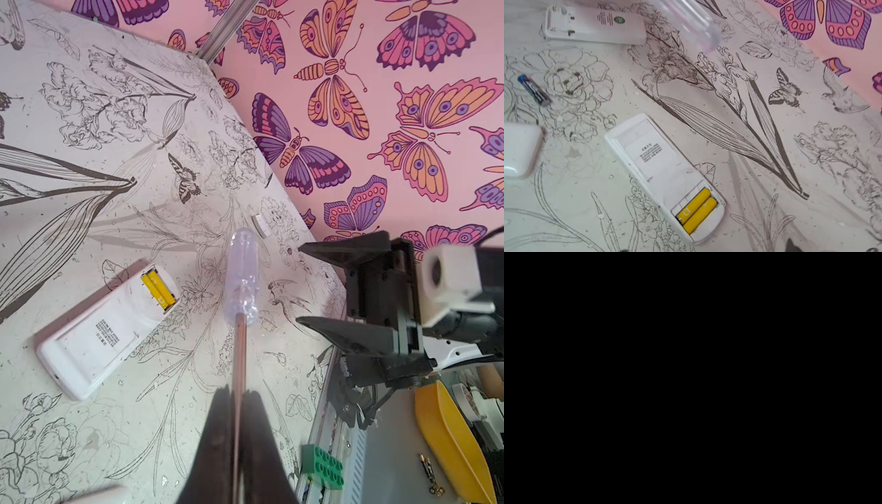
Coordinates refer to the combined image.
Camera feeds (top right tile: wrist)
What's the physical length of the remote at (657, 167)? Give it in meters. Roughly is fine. 0.15 m
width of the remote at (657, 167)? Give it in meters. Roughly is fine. 0.06 m
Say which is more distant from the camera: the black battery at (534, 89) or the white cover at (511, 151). the black battery
